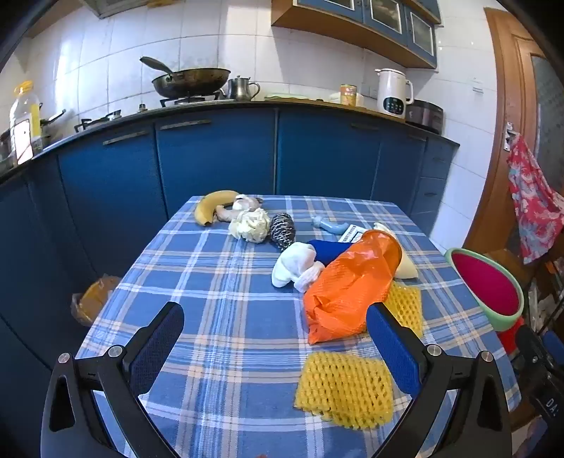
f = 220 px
**Roughly how much farther back than the spot at pixel [164, 368] is the spot at pixel [255, 193], in centimetres? Roughly is fine. Use a full sentence.**
The depth gap between the spot at pixel [164, 368] and the farther spot at pixel [255, 193] is 57 centimetres.

**Find which of the spot at pixel [422, 89] and the spot at pixel [315, 190] lies farther from the camera. Use a full sentence.**
Of the spot at pixel [422, 89] and the spot at pixel [315, 190], the more distant from the viewpoint is the spot at pixel [422, 89].

**what is distance between the spot at pixel [255, 171] and the spot at pixel [164, 368]
(in centimetres) Roughly is fine. Use a full sentence.**
distance from the spot at pixel [255, 171] to the spot at pixel [164, 368] is roughly 64 centimetres

**Depth reading at the spot at pixel [411, 323], in centimetres? Roughly is fine. Use a full sentence.**
In camera coordinates, the spot at pixel [411, 323] has a depth of 20 centimetres.

**So which is further, the spot at pixel [255, 171] or the spot at pixel [370, 219]? Use a full sentence.**
Between the spot at pixel [370, 219] and the spot at pixel [255, 171], the one that lies farther from the camera is the spot at pixel [255, 171].

**Say how far the spot at pixel [370, 219] is from the spot at pixel [255, 193]. (in centimetres) Roughly is fine. Use a full sentence.**
As the crow flies, the spot at pixel [370, 219] to the spot at pixel [255, 193] is 42 centimetres.

